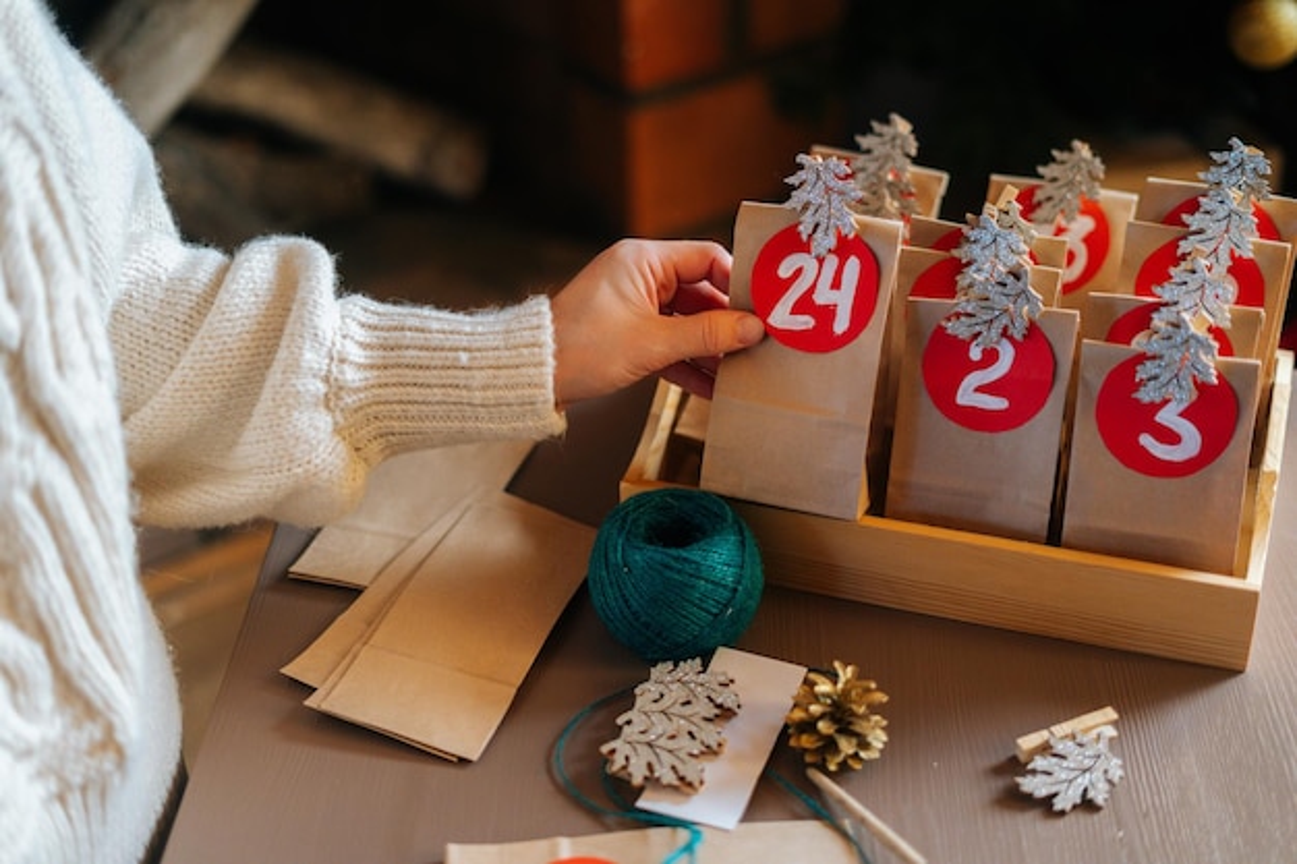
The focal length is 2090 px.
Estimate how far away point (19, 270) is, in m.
0.930
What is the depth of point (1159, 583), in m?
1.022
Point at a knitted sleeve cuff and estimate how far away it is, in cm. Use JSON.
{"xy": [442, 376], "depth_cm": 108.1}
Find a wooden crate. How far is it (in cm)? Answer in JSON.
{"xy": [1007, 562], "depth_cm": 104.5}
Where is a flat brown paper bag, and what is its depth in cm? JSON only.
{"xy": [463, 628], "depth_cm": 107.3}
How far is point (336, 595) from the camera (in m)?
1.112
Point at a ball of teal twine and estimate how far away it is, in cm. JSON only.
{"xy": [674, 574], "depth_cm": 101.7}
